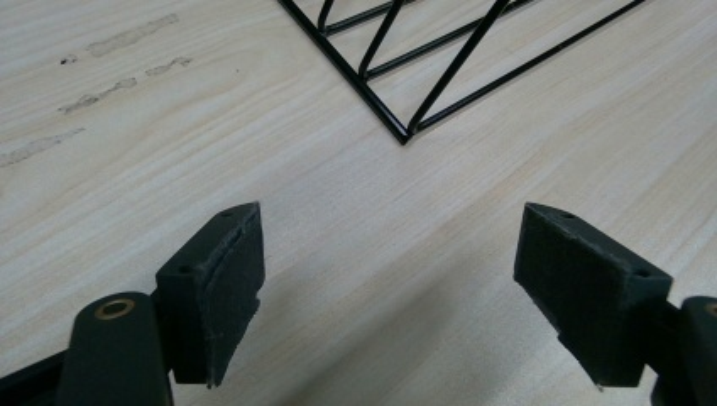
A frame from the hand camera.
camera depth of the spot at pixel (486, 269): 12.9 centimetres.
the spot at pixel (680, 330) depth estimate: 6.1 centimetres.
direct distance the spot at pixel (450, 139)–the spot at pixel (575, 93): 6.9 centimetres.
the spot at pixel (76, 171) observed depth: 13.0 centimetres.
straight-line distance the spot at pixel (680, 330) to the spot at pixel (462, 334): 6.6 centimetres.
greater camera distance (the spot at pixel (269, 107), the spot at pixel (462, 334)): The spot at pixel (269, 107).
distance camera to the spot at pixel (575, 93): 16.8 centimetres.
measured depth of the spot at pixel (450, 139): 15.1 centimetres.
